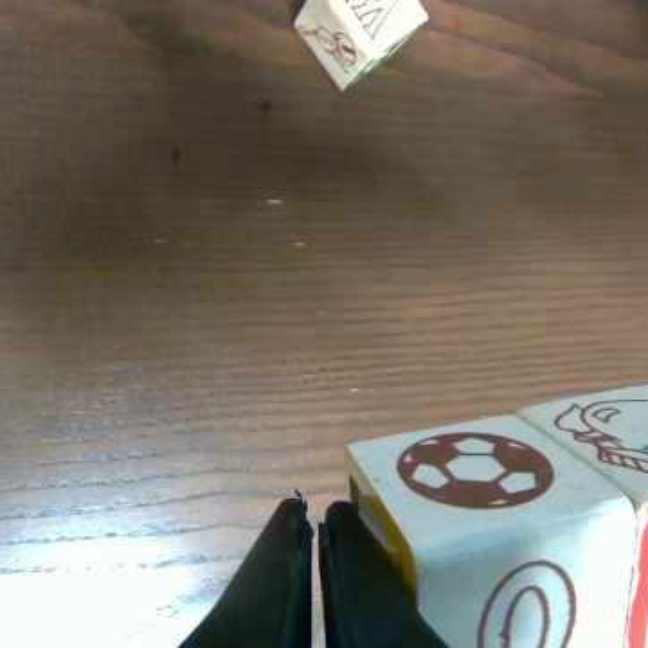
Ignoring sideways offset, the X-printed block at 353,29 is ahead of the fingertips along the approach axis by 15 cm.
To bring the jaws onto the X-printed block at 353,29 vertically in the wrist view, the gripper should travel 8 cm up.
Compared with the jaws, the X-printed block at 353,29 is off to the right.
